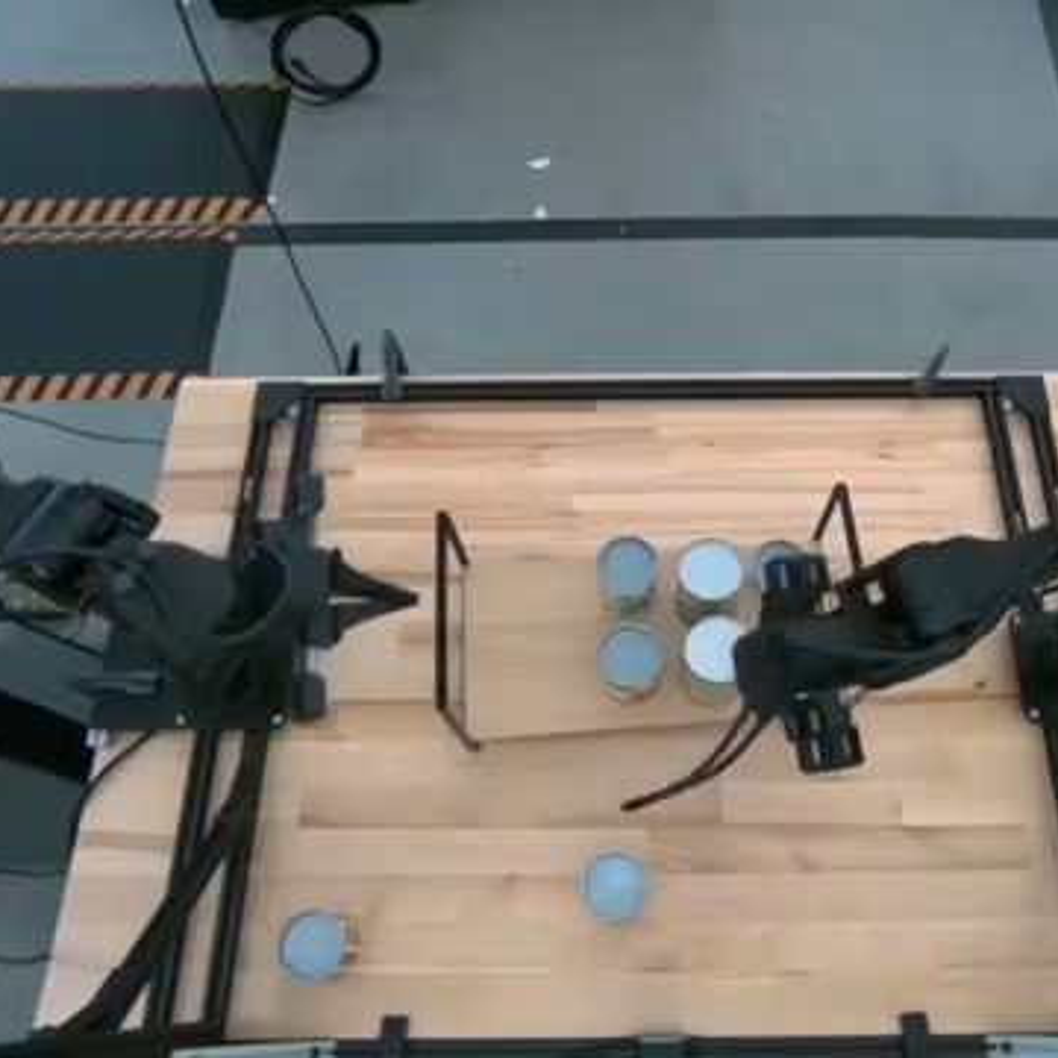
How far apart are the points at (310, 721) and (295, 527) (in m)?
0.138
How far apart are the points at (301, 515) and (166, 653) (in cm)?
31.2
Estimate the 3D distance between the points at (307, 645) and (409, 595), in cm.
8.5
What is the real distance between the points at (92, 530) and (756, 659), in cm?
45.8
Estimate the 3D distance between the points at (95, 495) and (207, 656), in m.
0.318
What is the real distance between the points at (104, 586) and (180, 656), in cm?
31.1
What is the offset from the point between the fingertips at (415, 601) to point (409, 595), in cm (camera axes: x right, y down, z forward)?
-0.3, -0.5, -0.8
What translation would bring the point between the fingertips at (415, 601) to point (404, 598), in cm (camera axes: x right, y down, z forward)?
-0.7, -0.3, -0.9
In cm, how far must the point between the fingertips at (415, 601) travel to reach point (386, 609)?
2.9
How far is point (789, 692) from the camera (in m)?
0.644
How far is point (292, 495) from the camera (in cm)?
68.9
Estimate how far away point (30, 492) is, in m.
0.625
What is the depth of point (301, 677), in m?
0.657
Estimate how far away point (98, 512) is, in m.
0.616
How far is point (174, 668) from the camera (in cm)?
87.8
